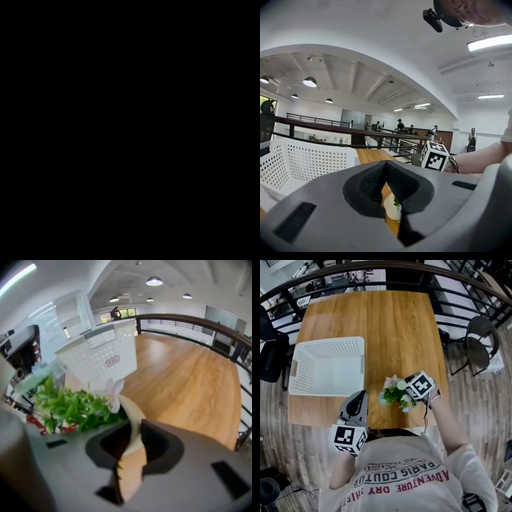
viewer distance to the surface at (127, 367) = 13 in.
the surface at (78, 339) depth = 7 in.
closer to camera (the surface at (125, 325) vs the surface at (135, 368)) = The surface at (125, 325).
the surface at (111, 324) depth value = 8 in.
point-to-point distance the surface at (135, 368)–the surface at (119, 348) = 5 in.
the surface at (127, 367) to the surface at (143, 411) straight line = 8 in.
the surface at (143, 411) distance from lens = 9 in.
